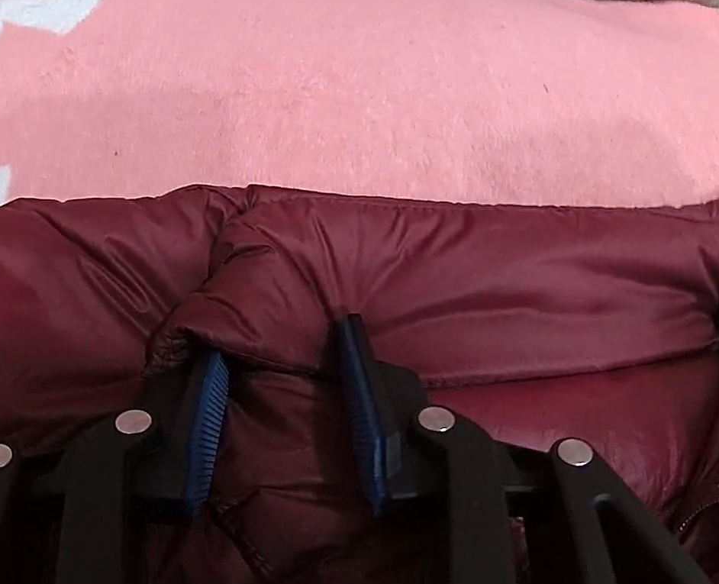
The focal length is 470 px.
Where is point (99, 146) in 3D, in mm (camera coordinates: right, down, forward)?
(-86, -47, 133)

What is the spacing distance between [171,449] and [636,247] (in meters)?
0.129

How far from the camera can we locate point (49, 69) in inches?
5.53

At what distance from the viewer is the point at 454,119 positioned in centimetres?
15.9

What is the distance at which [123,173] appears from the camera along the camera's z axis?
0.131 m

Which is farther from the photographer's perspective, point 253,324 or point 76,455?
point 253,324

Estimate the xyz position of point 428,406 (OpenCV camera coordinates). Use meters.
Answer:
(0.013, 0.022, 0.088)

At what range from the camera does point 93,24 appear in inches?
6.01

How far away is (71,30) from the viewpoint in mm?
149

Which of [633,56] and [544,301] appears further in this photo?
[633,56]

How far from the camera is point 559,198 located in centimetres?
15.2

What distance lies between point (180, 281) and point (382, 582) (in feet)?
0.272

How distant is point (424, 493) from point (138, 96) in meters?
0.153

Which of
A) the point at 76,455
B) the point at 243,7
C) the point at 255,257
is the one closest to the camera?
the point at 76,455

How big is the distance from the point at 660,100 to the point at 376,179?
0.537 ft

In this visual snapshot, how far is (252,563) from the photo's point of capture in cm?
8.4

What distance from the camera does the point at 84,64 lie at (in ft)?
0.472

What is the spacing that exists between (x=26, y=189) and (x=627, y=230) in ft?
0.619

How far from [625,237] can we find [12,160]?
20.0 centimetres

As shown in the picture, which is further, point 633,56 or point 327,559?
point 633,56

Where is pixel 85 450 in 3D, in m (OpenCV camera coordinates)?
(-0.043, 0.028, 0.065)

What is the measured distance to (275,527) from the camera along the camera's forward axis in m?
0.088

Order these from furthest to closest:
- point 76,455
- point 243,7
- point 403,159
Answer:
point 243,7 > point 403,159 > point 76,455
